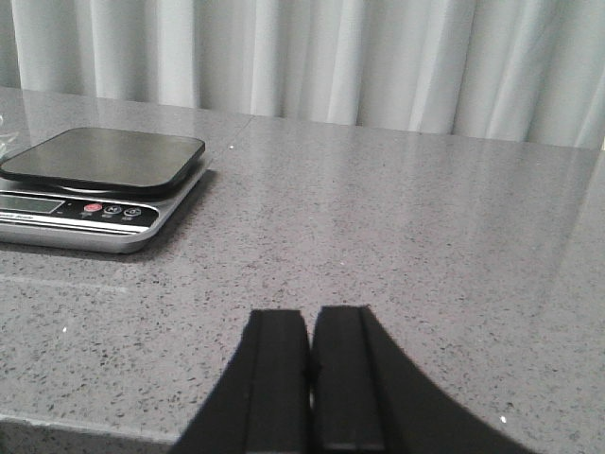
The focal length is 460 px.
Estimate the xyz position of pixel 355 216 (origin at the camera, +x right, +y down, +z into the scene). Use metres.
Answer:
(0.051, 0.000, 0.423)

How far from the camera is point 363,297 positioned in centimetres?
30.3

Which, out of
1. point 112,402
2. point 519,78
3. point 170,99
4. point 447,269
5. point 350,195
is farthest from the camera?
point 170,99

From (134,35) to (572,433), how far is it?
790 millimetres

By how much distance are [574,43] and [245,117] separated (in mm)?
514

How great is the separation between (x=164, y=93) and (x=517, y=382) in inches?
27.81

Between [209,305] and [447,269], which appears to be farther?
[447,269]

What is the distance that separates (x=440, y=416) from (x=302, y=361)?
0.089ft

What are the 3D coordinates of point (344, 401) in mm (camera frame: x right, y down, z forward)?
(8, 31, 79)

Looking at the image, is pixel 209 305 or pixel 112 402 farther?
pixel 209 305

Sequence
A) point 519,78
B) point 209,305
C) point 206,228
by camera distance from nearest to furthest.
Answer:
1. point 209,305
2. point 206,228
3. point 519,78

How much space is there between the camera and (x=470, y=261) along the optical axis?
36.3 cm

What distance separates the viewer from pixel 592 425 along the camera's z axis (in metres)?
0.221

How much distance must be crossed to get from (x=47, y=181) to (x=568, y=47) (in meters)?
0.732

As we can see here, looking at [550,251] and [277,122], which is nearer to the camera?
[550,251]

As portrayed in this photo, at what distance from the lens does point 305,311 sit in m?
0.284

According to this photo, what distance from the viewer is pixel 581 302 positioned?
321 millimetres

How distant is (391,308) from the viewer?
11.61 inches

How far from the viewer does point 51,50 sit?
785 millimetres

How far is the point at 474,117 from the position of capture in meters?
0.765

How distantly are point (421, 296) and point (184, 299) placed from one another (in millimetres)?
153

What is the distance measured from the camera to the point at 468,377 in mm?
244

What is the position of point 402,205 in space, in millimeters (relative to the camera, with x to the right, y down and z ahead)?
(101, -10, 458)
